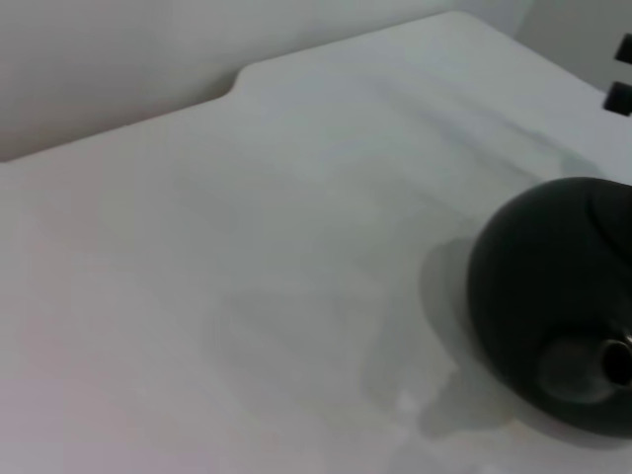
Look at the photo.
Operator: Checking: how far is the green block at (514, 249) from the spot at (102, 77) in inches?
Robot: Green block not found.
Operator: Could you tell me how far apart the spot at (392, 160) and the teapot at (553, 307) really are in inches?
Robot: About 7.5 in.
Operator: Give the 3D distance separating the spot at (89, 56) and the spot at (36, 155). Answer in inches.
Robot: About 2.4 in.
